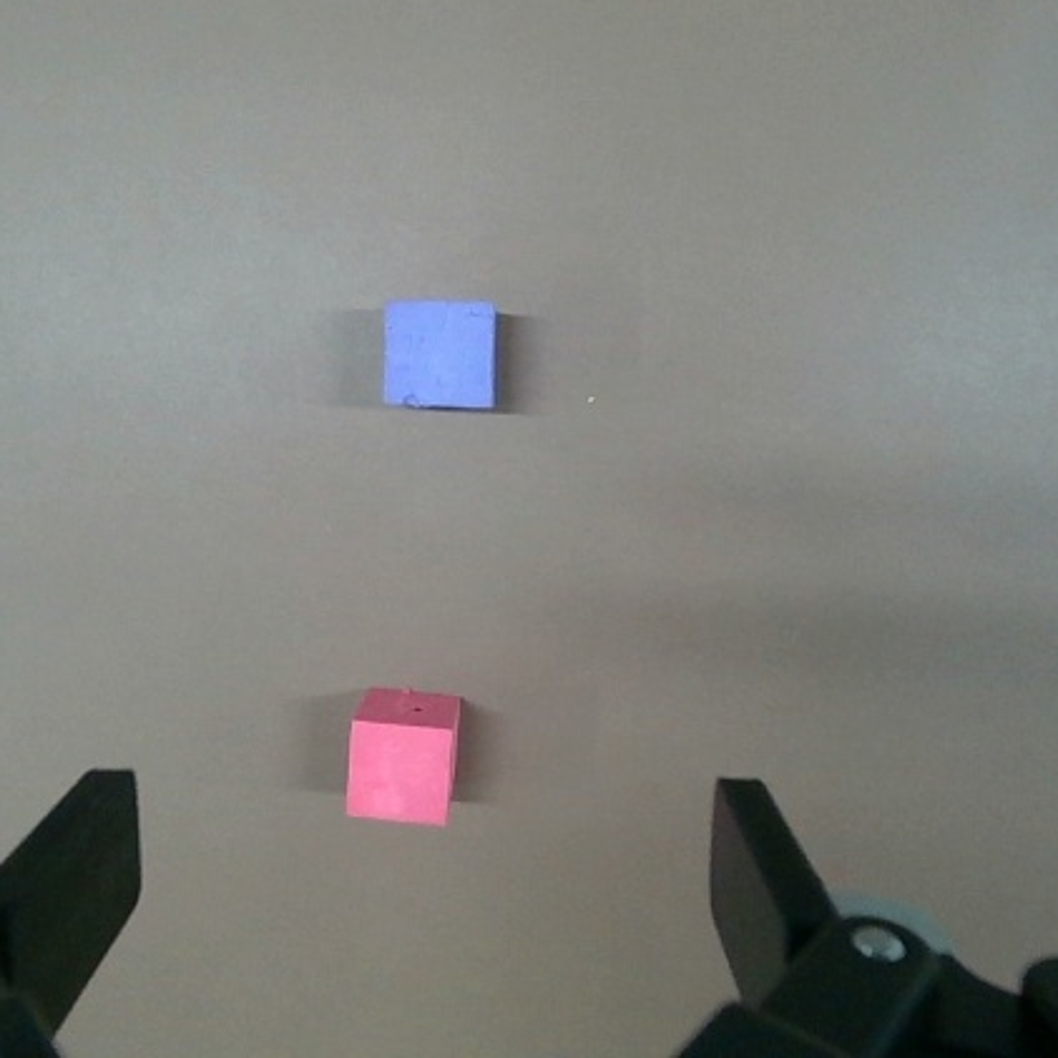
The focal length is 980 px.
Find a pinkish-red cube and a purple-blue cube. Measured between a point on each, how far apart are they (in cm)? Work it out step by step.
Pinkish-red cube: pixel (403, 757), depth ≈ 56.6 cm
Purple-blue cube: pixel (441, 355), depth ≈ 54.5 cm
Gap in the image plane ≈ 23.2 cm
Depth gap = 56.6 - 54.5 = 2.1 cm
Distance = √(gap in the image plane² + depth gap²) = √(23.2² + 2.1²) = 23.3 cm
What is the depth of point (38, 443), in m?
0.616
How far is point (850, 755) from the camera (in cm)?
61.6
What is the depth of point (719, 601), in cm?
61.1
